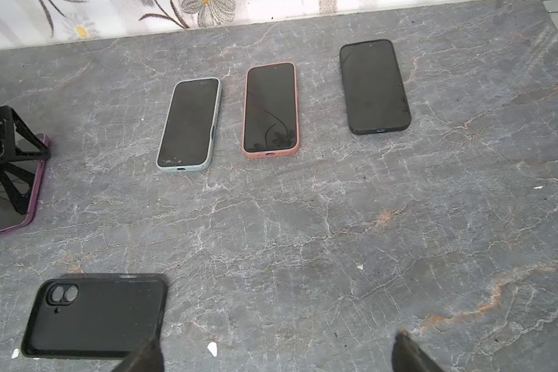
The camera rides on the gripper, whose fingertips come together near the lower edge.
Moving straight along its axis, the tool tip reaches the level of the case at 94,318 after fourteen centimetres.
Moving straight along its axis, the tool tip reaches the level of the phone at 13,197 after twenty-six centimetres.
To be in line with the phone at 13,197, the fingertips should slide thirty-four centimetres to the left.
Measured against the claw, the case at 94,318 lies left.
